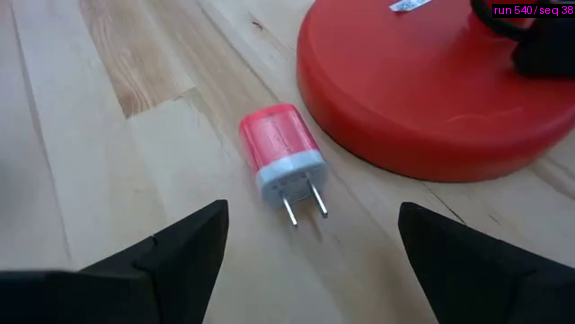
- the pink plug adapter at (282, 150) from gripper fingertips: 1.1 inches.
